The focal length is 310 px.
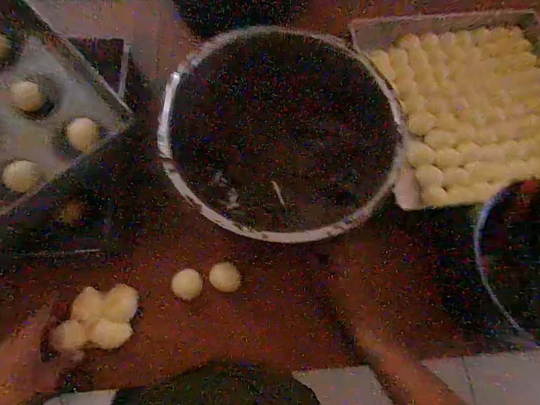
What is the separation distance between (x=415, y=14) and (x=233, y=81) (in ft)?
1.371

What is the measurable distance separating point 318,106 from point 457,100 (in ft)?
1.030

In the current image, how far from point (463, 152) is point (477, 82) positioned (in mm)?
161

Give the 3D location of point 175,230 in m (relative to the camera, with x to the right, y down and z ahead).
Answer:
(-0.163, 0.048, 0.512)

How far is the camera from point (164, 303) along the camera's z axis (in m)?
0.491

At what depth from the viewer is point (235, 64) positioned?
0.510 metres

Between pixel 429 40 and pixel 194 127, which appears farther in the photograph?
pixel 429 40

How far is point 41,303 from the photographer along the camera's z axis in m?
0.412

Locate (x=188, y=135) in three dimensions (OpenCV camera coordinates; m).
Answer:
(-0.139, -0.113, 0.507)

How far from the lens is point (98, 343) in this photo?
17.50 inches

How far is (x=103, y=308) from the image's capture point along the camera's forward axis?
18.08 inches

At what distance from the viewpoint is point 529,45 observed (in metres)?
0.587

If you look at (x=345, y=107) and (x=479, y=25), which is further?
(x=479, y=25)

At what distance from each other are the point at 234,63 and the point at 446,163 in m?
0.430

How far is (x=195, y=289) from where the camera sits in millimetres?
504

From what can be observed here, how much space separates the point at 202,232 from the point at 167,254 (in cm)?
6.7

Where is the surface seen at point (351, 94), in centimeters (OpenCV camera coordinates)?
(13.2, -17.8, 51.3)

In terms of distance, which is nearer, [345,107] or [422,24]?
[345,107]

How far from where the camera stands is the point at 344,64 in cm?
51.3

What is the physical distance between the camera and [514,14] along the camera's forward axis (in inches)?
22.86

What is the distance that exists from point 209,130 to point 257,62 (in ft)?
0.461
